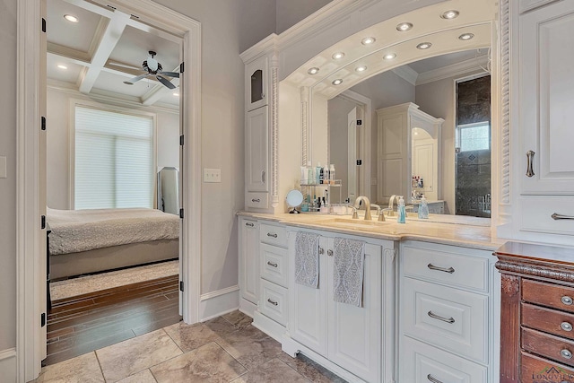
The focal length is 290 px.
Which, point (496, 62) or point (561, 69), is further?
point (496, 62)

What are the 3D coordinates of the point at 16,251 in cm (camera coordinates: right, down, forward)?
(-161, 36, 172)

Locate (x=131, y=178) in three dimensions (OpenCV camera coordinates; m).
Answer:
(-3.43, -0.28, 6.36)

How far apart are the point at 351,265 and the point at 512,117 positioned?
42.0 inches

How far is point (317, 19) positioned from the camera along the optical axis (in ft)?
7.21

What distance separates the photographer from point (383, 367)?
1.51 meters

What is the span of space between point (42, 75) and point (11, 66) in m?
0.15

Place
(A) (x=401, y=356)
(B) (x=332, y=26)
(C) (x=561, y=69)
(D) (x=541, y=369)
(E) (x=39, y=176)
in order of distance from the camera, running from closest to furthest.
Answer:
(D) (x=541, y=369) → (C) (x=561, y=69) → (A) (x=401, y=356) → (E) (x=39, y=176) → (B) (x=332, y=26)

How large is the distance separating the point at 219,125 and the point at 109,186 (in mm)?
4641

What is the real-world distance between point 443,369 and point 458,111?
1.58m

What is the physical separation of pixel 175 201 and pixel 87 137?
2.16 meters

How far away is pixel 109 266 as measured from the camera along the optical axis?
3.79m

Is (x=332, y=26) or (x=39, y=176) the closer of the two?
(x=39, y=176)

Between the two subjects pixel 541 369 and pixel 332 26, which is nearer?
pixel 541 369

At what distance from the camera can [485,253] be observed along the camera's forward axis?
1.25 meters

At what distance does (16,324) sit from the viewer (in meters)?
1.72

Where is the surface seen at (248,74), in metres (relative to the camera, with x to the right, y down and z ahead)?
(-0.37, -1.13, 2.81)

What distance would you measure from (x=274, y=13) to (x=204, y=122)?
5.03ft

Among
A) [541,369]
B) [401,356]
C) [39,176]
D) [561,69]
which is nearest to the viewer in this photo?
[541,369]

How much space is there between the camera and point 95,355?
1.97 metres

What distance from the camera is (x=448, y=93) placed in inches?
80.1

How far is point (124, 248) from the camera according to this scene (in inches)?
153

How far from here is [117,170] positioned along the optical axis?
6184mm
